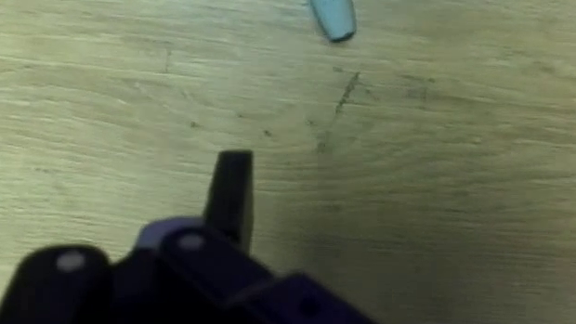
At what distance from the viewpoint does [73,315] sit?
0.320 feet

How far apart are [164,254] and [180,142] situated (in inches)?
8.71

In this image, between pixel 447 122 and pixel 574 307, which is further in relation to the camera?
pixel 574 307

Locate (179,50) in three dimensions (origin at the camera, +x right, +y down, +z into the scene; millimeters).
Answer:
(-51, -53, 319)

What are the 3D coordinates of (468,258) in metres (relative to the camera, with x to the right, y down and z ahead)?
(0.090, 0.048, 0.342)

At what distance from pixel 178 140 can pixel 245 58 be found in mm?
52

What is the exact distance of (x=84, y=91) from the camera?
0.325 m

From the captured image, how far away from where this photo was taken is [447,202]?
13.18 inches

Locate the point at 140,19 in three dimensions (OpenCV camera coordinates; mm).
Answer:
(-69, -67, 315)

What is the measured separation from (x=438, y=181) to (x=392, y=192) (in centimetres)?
2.3

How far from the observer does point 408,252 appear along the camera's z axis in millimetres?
342

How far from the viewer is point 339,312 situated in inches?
3.63

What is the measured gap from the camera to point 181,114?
1.072 feet

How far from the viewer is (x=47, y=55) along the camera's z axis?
321mm

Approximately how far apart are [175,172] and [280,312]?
9.80 inches

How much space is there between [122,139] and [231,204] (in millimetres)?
213

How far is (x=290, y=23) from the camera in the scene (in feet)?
1.030

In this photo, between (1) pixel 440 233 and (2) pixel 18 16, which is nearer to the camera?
(2) pixel 18 16

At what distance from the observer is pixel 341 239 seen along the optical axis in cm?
34.1

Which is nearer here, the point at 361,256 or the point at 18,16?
the point at 18,16

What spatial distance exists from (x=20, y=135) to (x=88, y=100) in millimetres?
38
